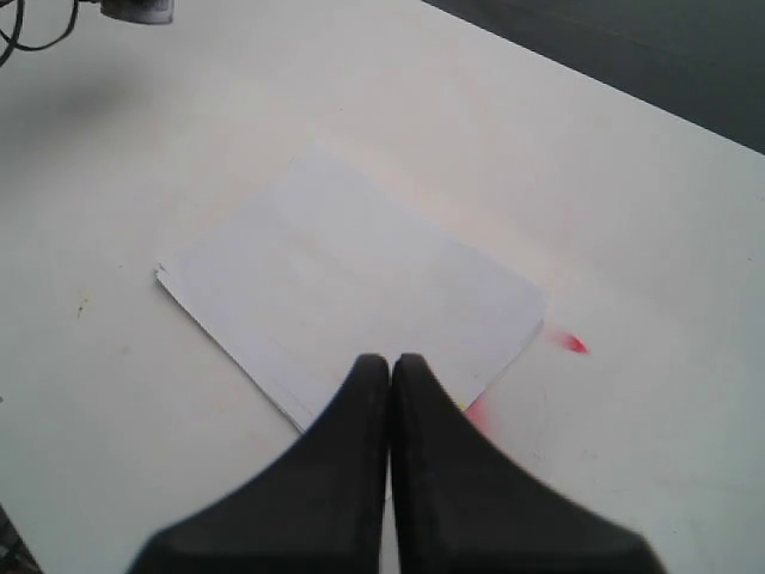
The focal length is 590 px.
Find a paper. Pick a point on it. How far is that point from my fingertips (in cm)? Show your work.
Where the fingertips would meet: pixel (388, 428), depth ≈ 12.0 cm
Paper: pixel (323, 274), depth ≈ 56.7 cm
Ahead = object depth - fingertip depth = 56.7 - 12.0 = 44.7 cm
Right of the fingertips ≈ -5.7 cm
Down from the fingertips ≈ -2.2 cm
Distance = sqrt(ahead^2 + right^2 + down^2) = sqrt(44.7^2 + (-5.7)^2 + (-2.2)^2) = 45.1 cm
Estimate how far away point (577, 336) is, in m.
0.508
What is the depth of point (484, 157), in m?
0.635
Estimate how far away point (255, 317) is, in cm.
54.8
